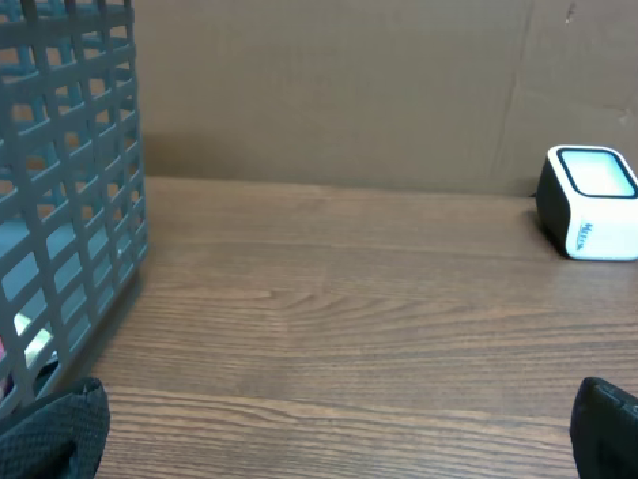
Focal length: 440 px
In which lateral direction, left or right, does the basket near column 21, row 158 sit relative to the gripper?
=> Left for the basket near column 21, row 158.
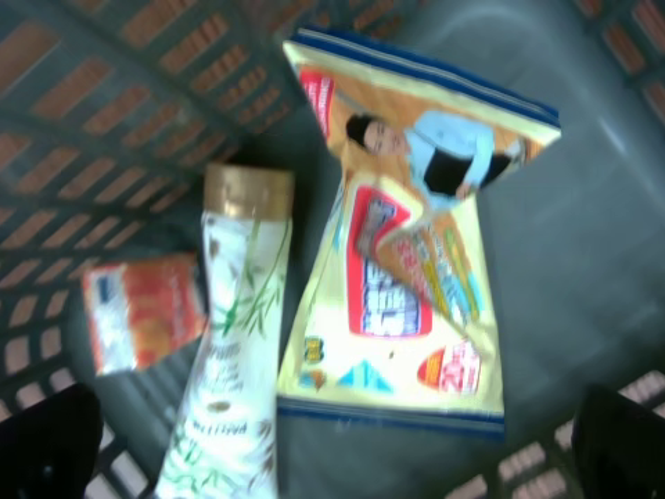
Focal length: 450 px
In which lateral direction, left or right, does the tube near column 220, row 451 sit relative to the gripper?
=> Left for the tube near column 220, row 451.
